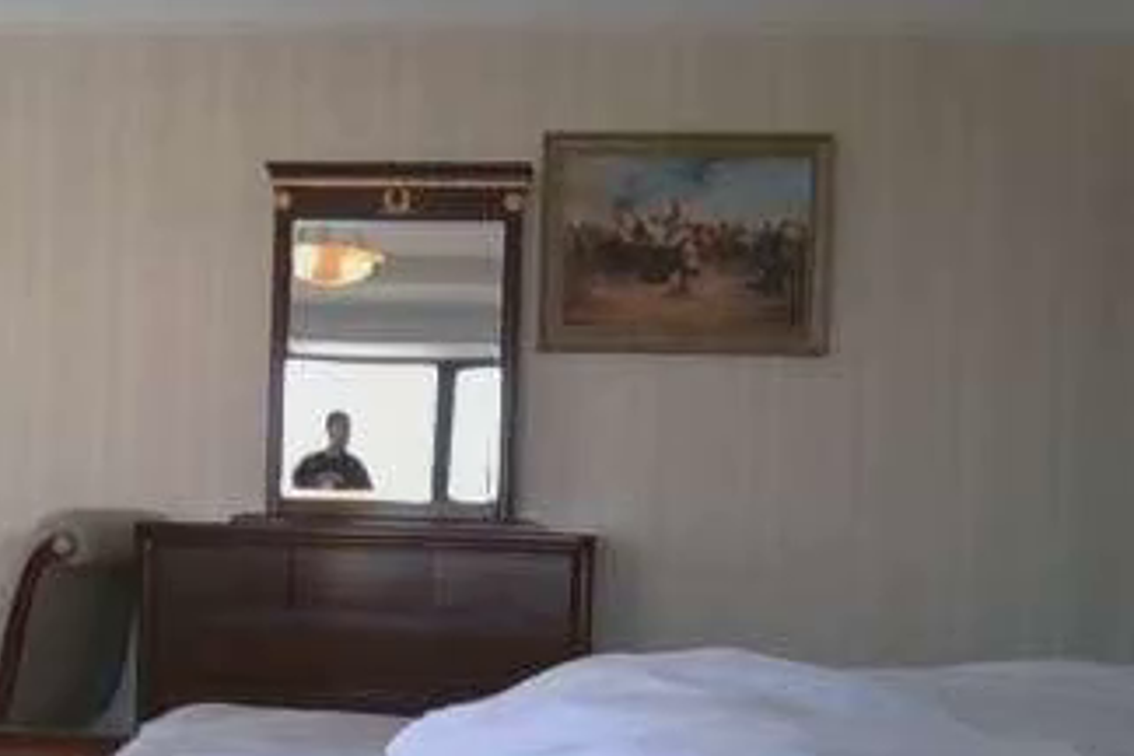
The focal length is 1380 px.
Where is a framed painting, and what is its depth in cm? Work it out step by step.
Pixel: (684, 243)
Edge pixels: (545, 240), (829, 245)
Apparent size = sqrt((829 - 545)^2 + (245 - 240)^2) = 284 px
Actual size: about 78.3 cm
Distance = focal length * actual size / apparent size = 1380 * 78.3 / 284 = 380.5 cm
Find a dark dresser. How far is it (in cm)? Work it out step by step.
Pixel: (358, 617)
Edge pixels: (140, 618), (588, 612)
Apparent size = sqrt((588 - 140)^2 + (618 - 612)^2) = 448 px
Actual size: about 113.9 cm
Distance = focal length * actual size / apparent size = 1380 * 113.9 / 448 = 350.9 cm
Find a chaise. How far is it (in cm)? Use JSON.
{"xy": [8, 638], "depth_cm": 330.0}
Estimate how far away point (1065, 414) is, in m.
3.76
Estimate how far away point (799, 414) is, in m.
3.83
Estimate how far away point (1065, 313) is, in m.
3.75
